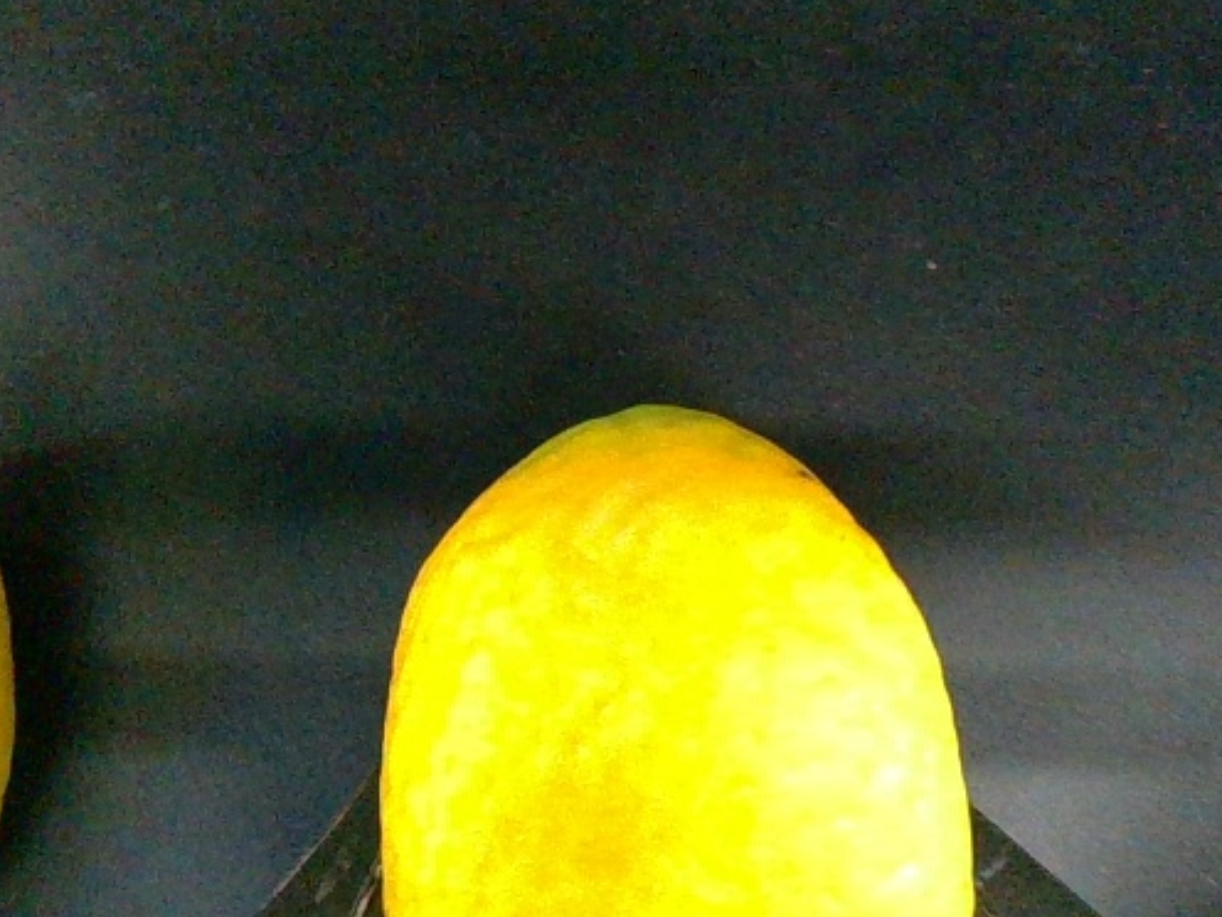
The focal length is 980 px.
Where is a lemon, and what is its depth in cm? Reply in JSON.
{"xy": [676, 807], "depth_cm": 6.5}
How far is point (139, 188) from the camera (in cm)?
12.8
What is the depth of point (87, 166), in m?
0.128
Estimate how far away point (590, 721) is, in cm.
6.6
